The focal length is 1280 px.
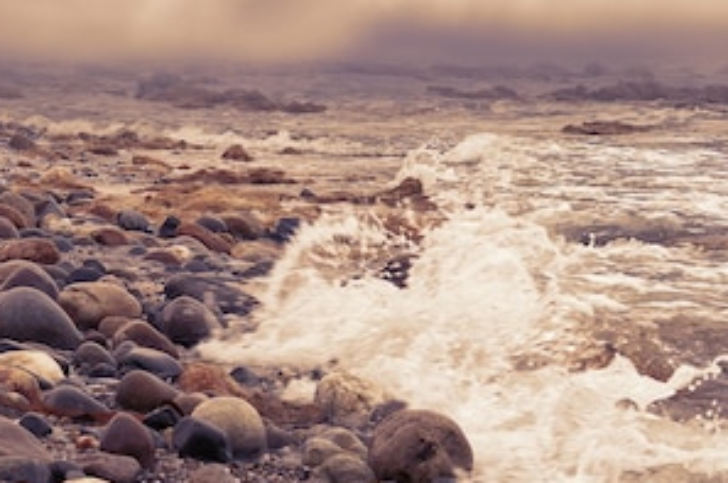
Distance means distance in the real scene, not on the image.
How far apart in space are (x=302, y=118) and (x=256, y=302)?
45934 mm

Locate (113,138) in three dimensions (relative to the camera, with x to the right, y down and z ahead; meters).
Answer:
(-6.47, -2.69, 34.23)

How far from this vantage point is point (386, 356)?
8.16 metres

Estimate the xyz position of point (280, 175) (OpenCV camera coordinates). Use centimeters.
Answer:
(-146, -118, 2300)

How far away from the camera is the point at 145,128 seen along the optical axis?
40495 mm

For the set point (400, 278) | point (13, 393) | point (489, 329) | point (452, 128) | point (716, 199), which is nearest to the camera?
point (13, 393)

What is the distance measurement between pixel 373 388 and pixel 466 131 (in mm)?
37902

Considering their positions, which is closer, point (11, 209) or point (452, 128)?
point (11, 209)

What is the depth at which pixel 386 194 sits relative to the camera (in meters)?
19.6

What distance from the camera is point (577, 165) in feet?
90.8

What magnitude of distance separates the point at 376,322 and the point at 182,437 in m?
3.66

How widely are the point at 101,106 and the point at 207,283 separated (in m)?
47.3

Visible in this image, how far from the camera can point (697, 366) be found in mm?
8326

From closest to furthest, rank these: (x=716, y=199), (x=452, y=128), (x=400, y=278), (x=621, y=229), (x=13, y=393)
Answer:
(x=13, y=393) → (x=400, y=278) → (x=621, y=229) → (x=716, y=199) → (x=452, y=128)

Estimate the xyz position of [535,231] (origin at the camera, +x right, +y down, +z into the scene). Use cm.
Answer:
(198, -11, 1471)

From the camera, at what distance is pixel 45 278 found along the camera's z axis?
27.2 ft

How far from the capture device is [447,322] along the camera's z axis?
9.18 meters

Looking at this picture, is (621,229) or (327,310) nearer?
(327,310)

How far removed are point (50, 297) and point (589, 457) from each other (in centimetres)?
331

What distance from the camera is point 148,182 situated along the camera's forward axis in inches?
821

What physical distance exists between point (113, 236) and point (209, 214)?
2847mm

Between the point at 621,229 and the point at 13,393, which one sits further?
the point at 621,229

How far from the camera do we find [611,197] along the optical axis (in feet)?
65.0
